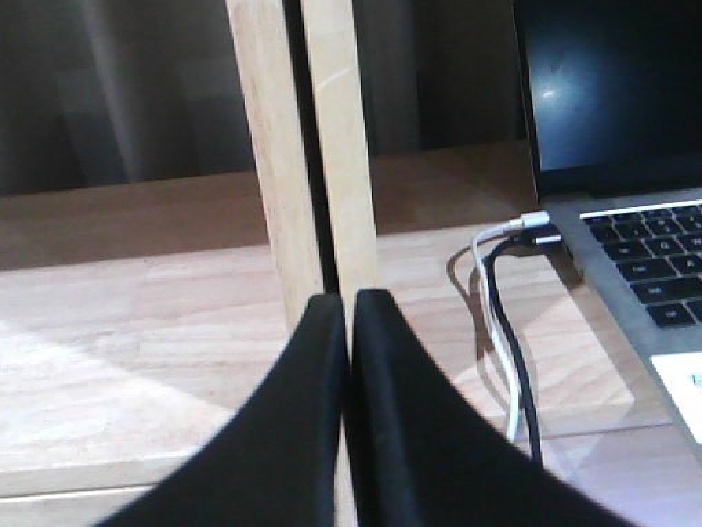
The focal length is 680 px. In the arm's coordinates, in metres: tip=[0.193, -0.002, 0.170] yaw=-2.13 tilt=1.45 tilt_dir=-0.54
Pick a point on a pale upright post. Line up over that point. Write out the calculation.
Pale upright post: at (285, 74)
Going straight down, the gripper lands: below the picture
Gap right in the picture ≈ -0.021 m
Gap up in the picture ≈ 0.135 m
Picture right, in the arm's axes = (cos(yaw), sin(yaw)) = (cos(-2.13), sin(-2.13)) = (-0.531, -0.848)
Picture up, in the arm's axes = (-sin(yaw), cos(yaw)) = (0.848, -0.531)
Move = gap right * picture right + gap up * picture up = -0.021 * (-0.531, -0.848) + 0.135 * (0.848, -0.531) = (0.126, -0.054) m
Goal = tip + move = (0.193, -0.002) + (0.126, -0.054) = (0.319, -0.056) m
Distance to move = sqrt(0.126^2 + (-0.054)^2) = 0.137 m
Lined up to begin with (within 0.02 m)? 0.137 >= 0.02, so no
